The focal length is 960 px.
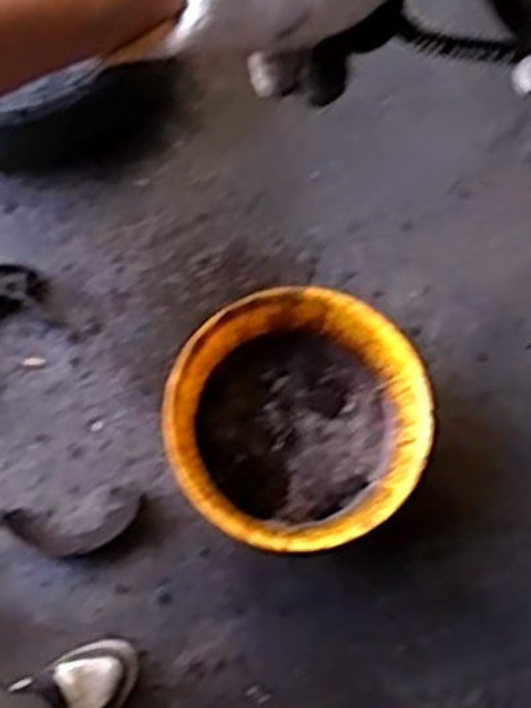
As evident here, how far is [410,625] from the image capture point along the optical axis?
1365 millimetres

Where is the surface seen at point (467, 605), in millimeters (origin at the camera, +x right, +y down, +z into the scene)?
(291, 363, 1361)

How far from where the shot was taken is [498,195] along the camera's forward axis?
4.884ft

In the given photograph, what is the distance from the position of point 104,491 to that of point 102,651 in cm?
22.1

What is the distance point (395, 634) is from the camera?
1.36m

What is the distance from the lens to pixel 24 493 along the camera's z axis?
1370 millimetres

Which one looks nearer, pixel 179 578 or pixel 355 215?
pixel 179 578

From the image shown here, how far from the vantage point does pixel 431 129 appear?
4.939 feet

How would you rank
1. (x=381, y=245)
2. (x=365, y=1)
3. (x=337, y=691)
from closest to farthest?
(x=365, y=1) < (x=337, y=691) < (x=381, y=245)

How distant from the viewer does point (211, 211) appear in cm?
150.0

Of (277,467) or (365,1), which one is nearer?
(365,1)

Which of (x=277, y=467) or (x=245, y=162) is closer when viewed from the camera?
(x=277, y=467)

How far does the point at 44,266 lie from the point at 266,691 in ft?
2.28

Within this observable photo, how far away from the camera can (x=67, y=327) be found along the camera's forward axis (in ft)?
4.74

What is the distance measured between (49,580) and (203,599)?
215 millimetres

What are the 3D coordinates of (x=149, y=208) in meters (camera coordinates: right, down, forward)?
(-0.176, -0.222, 1.490)

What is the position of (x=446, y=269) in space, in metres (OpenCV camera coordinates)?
(0.282, -0.131, 1.484)

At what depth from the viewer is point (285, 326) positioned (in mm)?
1408

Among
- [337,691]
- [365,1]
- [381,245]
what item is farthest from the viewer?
[381,245]

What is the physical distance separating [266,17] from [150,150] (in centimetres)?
127.1

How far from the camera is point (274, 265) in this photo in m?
1.47

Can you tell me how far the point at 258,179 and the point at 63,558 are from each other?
0.64 meters

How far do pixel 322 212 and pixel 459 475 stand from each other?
1.497ft
